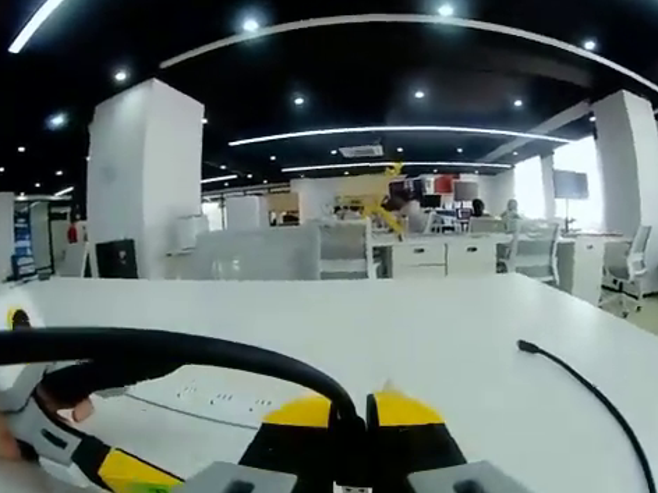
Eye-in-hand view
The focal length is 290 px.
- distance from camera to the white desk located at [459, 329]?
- about 406 millimetres
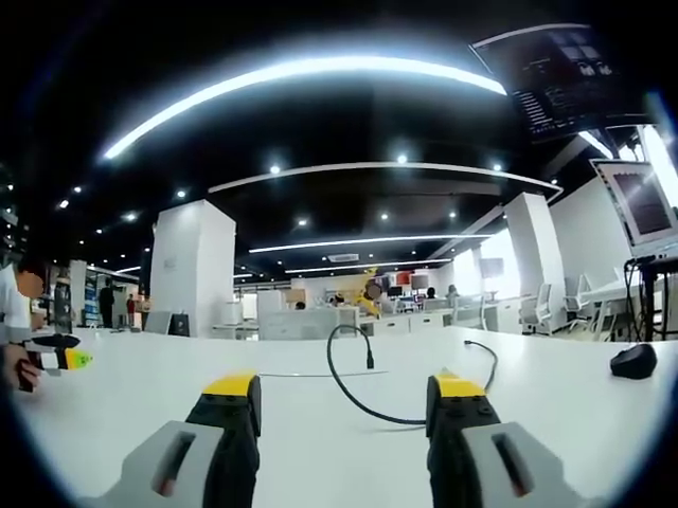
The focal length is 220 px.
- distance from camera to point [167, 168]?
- about 2358 millimetres
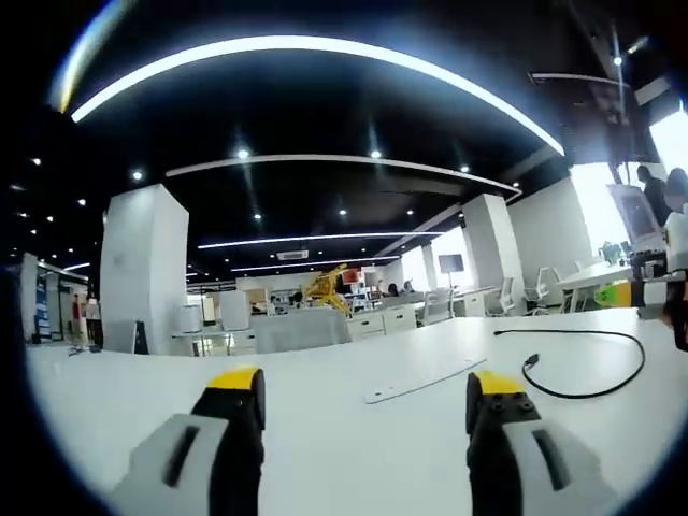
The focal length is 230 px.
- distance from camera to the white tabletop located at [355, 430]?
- about 259 millimetres
